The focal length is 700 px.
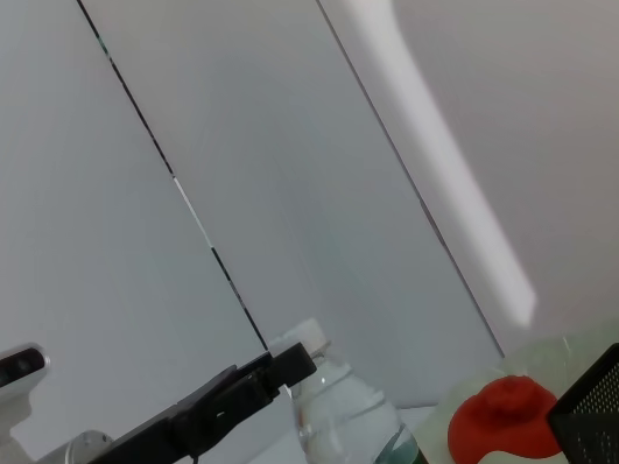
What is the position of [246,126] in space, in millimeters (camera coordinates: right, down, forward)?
(-73, -122, 822)

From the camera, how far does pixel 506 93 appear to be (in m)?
0.565

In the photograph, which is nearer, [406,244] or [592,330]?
[592,330]

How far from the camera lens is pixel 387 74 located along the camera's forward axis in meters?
0.643

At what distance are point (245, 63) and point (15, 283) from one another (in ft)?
1.245

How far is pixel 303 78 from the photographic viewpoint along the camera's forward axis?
0.723 m

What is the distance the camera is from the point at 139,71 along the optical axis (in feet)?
3.062

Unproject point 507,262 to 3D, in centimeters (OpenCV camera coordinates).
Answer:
(17.9, 2.8, 63.3)

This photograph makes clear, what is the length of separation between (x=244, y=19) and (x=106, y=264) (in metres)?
0.361

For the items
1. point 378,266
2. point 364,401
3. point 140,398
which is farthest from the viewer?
point 140,398

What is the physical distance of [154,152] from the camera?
96.0cm

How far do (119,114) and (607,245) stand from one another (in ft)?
2.114

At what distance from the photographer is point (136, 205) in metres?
0.938

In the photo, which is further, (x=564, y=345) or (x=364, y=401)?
(x=564, y=345)

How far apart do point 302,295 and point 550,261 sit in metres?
0.358

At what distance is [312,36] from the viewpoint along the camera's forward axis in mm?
691

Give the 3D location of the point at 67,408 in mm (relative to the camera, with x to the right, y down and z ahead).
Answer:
(-289, 211, 860)

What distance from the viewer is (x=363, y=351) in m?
0.838

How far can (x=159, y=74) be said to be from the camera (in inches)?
35.57

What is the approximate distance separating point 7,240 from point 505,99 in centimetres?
60.6

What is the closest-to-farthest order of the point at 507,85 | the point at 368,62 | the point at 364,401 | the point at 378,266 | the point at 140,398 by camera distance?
the point at 364,401 < the point at 507,85 < the point at 368,62 < the point at 378,266 < the point at 140,398

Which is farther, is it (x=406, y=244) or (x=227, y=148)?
(x=227, y=148)

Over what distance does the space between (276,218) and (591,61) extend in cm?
43.6
